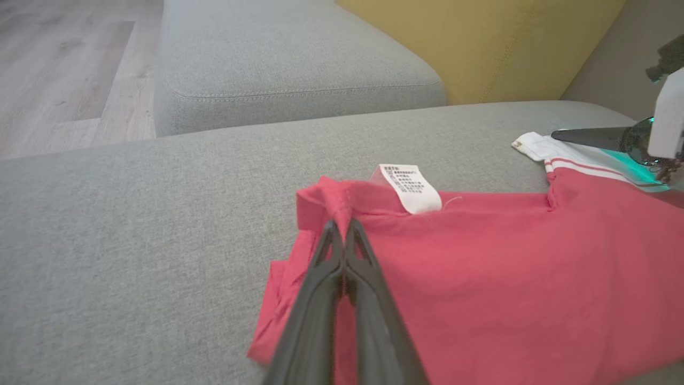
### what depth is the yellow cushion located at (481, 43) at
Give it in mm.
512 millimeters

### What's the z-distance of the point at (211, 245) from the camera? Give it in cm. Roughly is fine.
16 centimeters

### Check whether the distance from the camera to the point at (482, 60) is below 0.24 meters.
no

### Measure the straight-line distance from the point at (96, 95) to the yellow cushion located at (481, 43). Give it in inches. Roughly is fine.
50 inches

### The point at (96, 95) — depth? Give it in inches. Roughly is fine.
36 inches

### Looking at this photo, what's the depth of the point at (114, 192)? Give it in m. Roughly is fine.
0.18 meters

